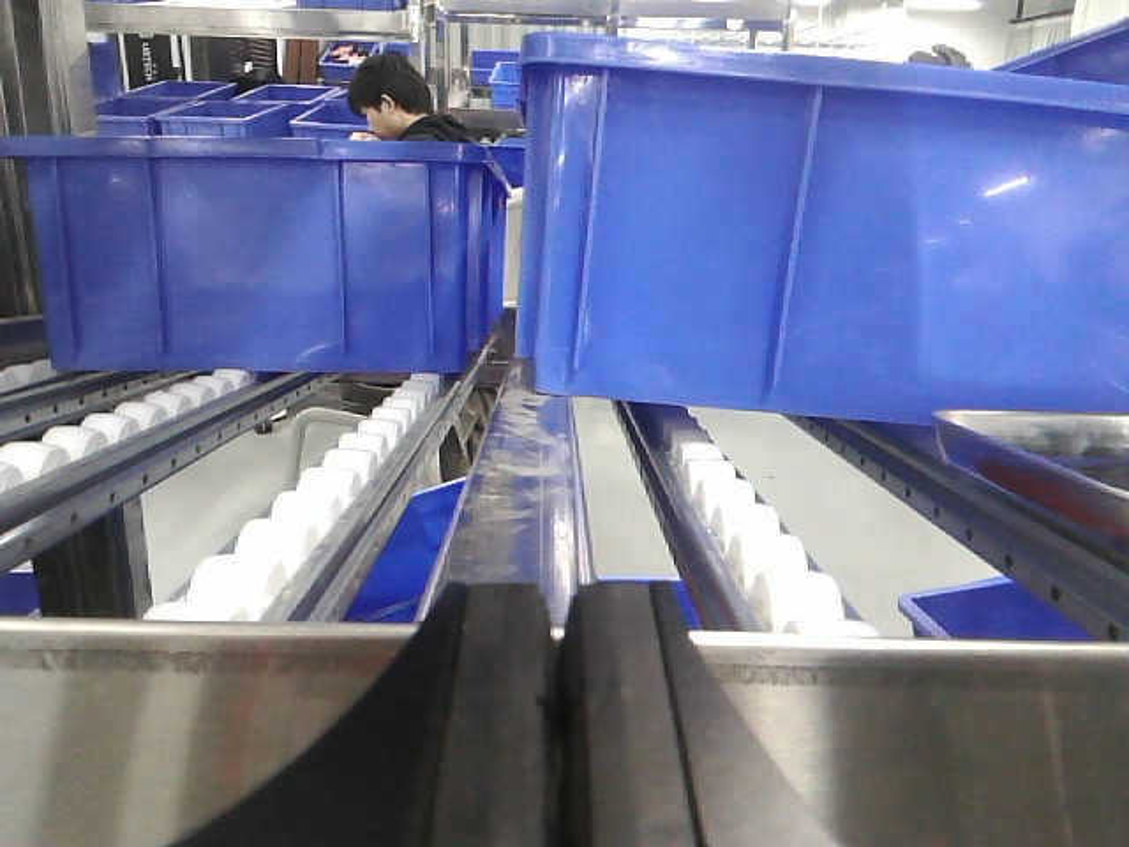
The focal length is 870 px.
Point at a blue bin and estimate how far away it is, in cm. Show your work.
Location: (778, 233)
Edges: (810, 413), (840, 60)
Span in the image = √((840 − 810)² + (413 − 60)²) = 354 px
Real span ≈ 17.3 cm
Depth = focal length × real span / span in the image = 870 × 17.3 / 354 = 42.5 cm
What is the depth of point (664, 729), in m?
0.077
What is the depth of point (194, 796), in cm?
15.9
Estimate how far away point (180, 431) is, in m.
0.539
